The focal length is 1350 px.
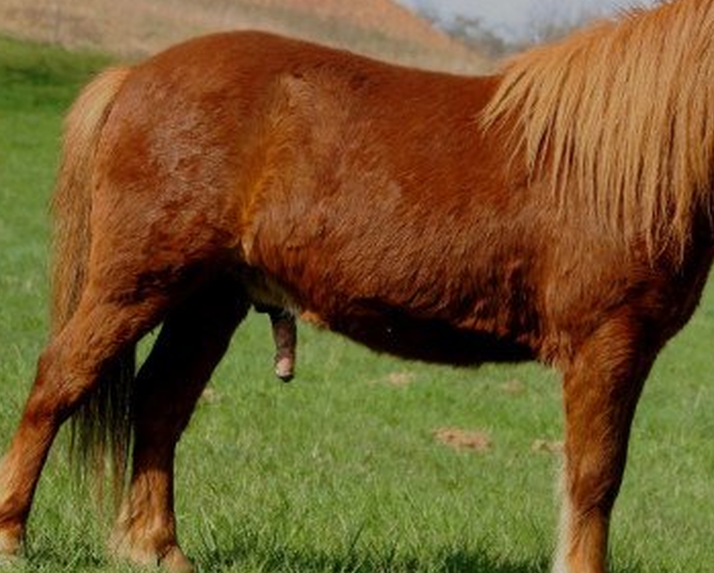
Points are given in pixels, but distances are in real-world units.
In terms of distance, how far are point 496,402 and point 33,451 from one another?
567 cm

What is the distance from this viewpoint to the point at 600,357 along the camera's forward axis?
485cm

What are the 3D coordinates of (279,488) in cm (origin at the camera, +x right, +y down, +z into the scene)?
(-37, 97, 663)

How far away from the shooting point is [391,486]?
22.7 ft

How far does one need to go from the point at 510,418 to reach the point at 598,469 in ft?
15.7

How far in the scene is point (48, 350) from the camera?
5.13 metres

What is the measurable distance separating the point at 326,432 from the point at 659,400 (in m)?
4.14

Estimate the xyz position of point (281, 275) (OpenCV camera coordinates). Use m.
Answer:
(-0.28, -0.04, 5.06)

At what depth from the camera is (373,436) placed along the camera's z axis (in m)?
8.52

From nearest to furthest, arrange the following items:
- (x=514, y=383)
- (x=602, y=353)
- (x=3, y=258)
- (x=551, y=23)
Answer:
1. (x=602, y=353)
2. (x=514, y=383)
3. (x=3, y=258)
4. (x=551, y=23)

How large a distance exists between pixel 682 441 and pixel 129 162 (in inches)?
226

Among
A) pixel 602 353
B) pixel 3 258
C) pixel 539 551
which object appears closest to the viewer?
pixel 602 353

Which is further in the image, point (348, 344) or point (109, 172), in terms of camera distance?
point (348, 344)

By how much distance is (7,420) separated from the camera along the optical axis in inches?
291

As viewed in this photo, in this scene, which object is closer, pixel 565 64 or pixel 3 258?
pixel 565 64

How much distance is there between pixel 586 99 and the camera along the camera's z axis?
504cm

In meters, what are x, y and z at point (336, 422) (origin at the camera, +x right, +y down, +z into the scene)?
(-0.13, 0.88, 8.80)

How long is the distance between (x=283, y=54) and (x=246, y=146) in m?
0.45

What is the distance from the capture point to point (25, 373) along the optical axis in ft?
29.2

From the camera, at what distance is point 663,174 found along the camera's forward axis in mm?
4897

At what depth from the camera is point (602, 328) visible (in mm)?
4852

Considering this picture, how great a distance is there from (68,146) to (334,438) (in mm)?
3280
